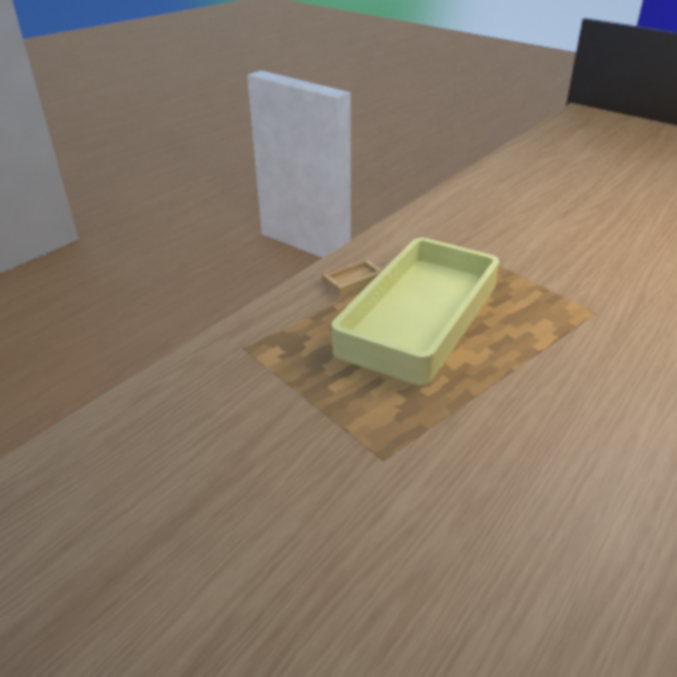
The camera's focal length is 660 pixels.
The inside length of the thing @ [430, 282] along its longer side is 9 inches.
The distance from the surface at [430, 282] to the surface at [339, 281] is 5 inches.
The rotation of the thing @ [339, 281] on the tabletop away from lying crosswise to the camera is 35 degrees.
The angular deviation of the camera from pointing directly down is 53 degrees.
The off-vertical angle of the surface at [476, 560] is 90 degrees.
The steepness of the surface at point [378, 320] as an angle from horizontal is 0 degrees.
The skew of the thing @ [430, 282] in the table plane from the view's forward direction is 30 degrees.
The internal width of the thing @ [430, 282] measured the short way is 4 inches.
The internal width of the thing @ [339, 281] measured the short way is 1 inch.
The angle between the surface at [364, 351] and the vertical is 0 degrees.
